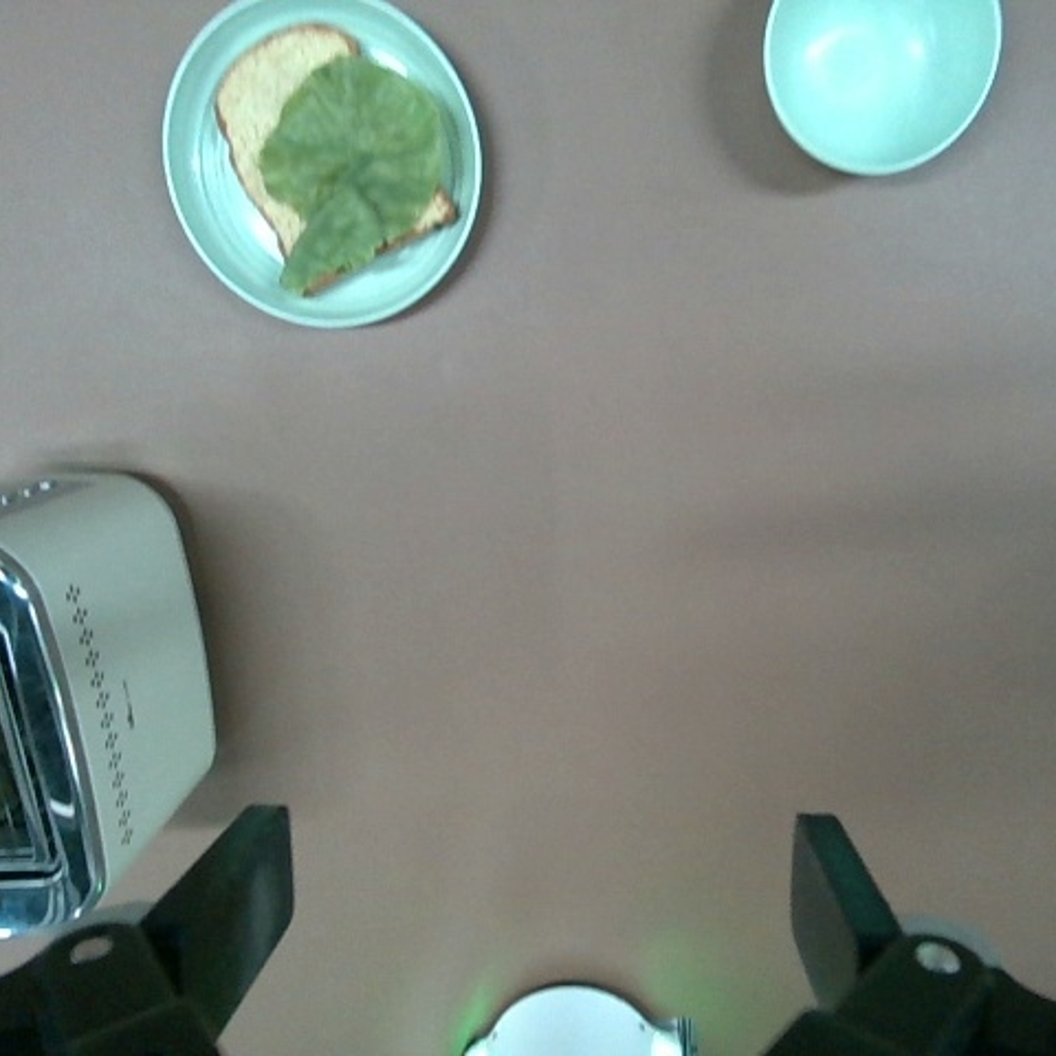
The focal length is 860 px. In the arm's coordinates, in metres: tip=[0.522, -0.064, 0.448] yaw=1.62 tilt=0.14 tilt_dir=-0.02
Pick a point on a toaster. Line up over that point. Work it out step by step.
Toaster: pixel (45, 639)
Spot straight below the gripper: (587, 480)
Offset right in the image ≈ -0.289 m
Offset up in the image ≈ -0.052 m
Image right, in the arm's axes = (cos(yaw), sin(yaw)) = (cos(1.62), sin(1.62)) = (-0.049, 0.999)
Image up, in the arm's axes = (-sin(yaw), cos(yaw)) = (-0.999, -0.049)
Move = offset right * image right + offset up * image up = -0.289 * (-0.049, 0.999) + (-0.052) * (-0.999, -0.049) = (0.066, -0.286) m
Target = tip + move = (0.522, -0.064) + (0.066, -0.286) = (0.588, -0.350) m
Length of the move = sqrt(0.066^2 + (-0.286)^2) = 0.294 m
Lined up before the move (within 0.02 m)? 0.294 >= 0.02, so no
